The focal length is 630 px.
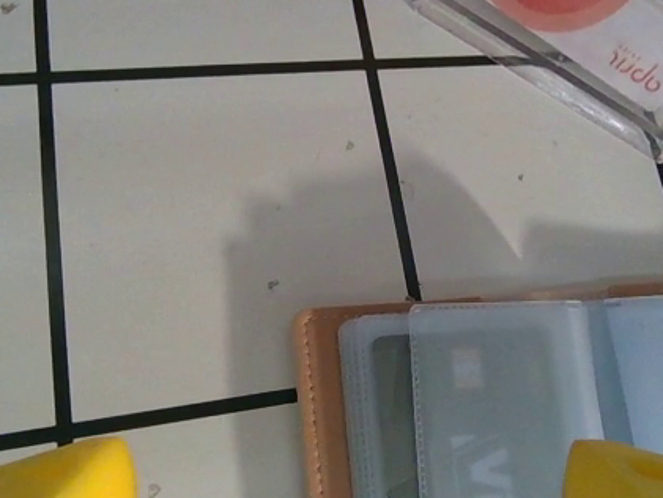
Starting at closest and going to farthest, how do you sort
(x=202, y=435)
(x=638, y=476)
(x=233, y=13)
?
(x=638, y=476) < (x=202, y=435) < (x=233, y=13)

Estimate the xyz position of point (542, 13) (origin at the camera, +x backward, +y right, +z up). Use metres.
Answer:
(-0.203, 0.070, 0.078)

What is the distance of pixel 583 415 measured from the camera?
0.586ft

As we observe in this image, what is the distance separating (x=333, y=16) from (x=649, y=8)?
10.0 cm

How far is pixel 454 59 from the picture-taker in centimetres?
21.0

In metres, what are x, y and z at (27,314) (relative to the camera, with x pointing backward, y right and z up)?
(-0.164, -0.080, -0.017)

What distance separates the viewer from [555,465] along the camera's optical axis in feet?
0.564

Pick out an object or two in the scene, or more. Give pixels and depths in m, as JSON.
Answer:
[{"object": "grey card", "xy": [500, 492], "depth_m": 0.166}, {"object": "card holder", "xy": [318, 460], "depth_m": 0.163}]

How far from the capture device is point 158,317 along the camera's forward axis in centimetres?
17.1

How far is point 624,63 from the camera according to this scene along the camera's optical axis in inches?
8.11

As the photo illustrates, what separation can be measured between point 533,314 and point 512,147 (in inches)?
2.29

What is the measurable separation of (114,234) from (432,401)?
0.099m

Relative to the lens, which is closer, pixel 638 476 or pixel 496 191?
pixel 638 476

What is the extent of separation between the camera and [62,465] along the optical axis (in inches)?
3.20

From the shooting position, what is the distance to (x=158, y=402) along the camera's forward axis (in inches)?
6.50

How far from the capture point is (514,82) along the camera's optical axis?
0.698 ft

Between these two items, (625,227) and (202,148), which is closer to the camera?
(202,148)

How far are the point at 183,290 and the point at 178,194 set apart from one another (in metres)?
0.028
